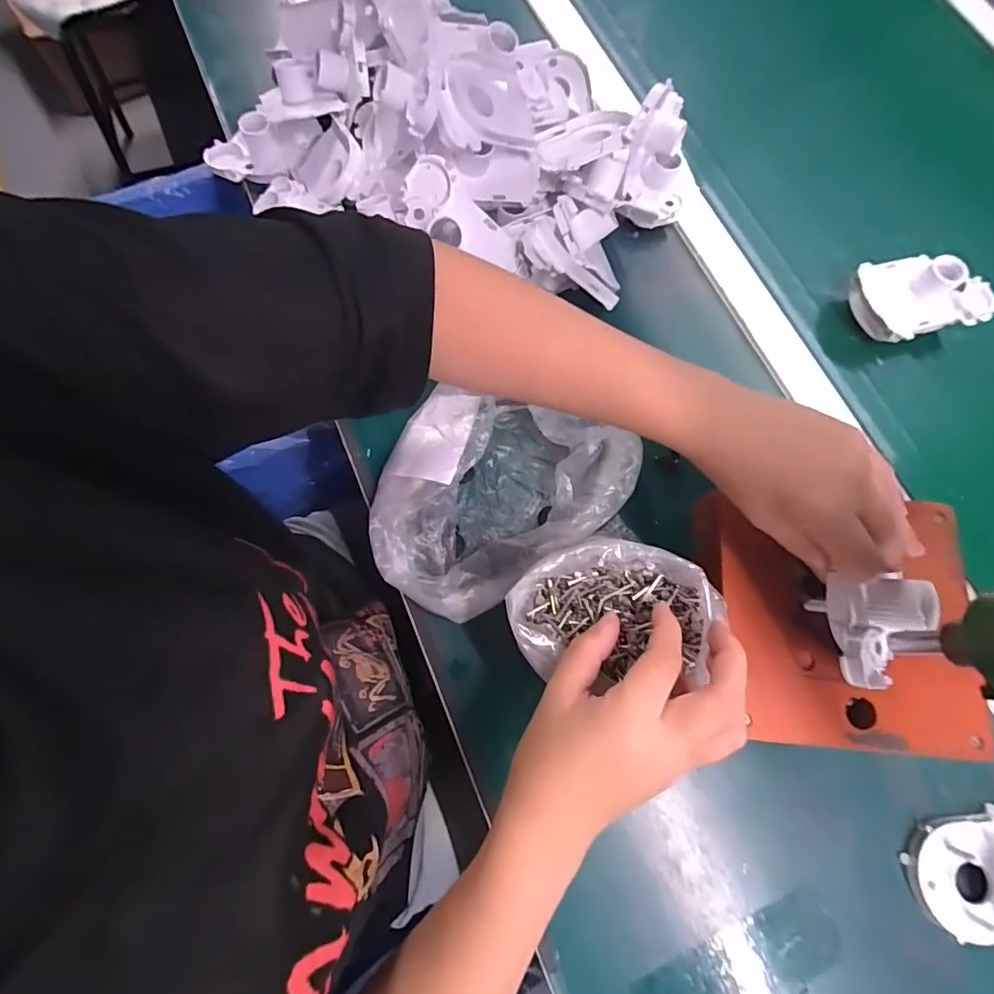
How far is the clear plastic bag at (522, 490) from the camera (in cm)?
37.6
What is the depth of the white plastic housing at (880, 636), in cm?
28.7
